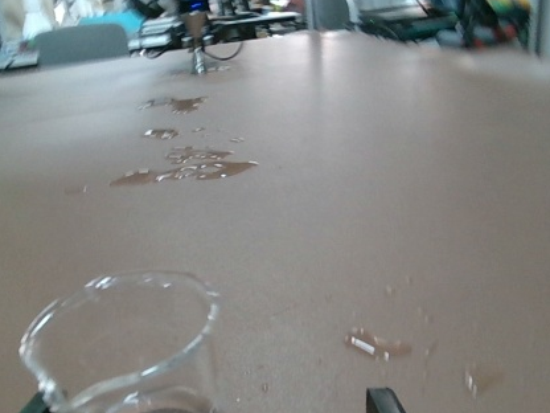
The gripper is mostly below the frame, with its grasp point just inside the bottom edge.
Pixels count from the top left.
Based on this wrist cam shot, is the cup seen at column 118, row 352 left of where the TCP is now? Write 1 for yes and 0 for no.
1
